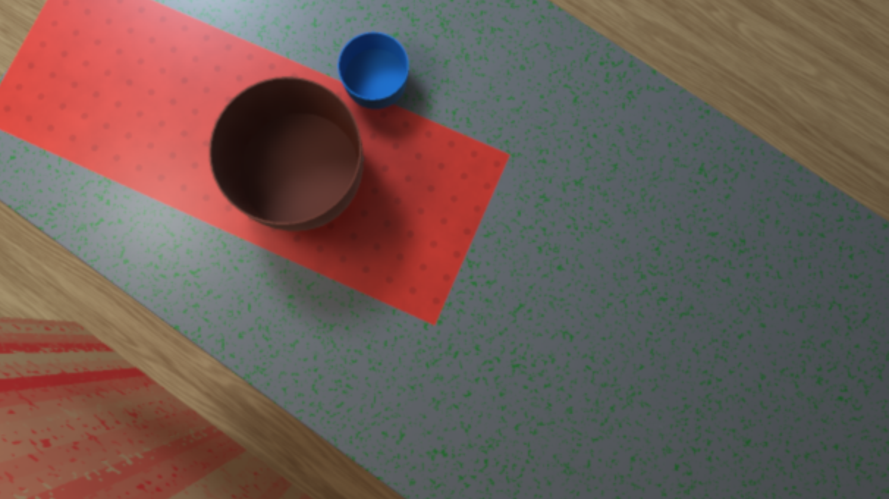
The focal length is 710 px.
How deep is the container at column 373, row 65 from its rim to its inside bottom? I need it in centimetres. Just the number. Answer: 4
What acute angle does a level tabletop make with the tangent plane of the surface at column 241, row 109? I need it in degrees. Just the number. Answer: 88
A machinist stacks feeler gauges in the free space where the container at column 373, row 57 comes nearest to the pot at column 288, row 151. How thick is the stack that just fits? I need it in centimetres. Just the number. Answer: 3
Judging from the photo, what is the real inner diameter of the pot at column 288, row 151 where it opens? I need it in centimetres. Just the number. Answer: 18
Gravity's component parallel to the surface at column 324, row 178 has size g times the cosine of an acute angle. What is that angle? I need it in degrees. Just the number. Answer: 90
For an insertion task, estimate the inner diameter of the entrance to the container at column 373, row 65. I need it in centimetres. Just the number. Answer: 9
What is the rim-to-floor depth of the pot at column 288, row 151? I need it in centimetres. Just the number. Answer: 10
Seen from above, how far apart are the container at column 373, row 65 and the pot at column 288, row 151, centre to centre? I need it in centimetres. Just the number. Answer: 16
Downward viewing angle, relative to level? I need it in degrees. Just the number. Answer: 82
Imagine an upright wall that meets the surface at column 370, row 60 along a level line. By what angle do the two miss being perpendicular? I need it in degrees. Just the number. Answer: 0
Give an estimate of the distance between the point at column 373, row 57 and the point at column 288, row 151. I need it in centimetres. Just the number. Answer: 17
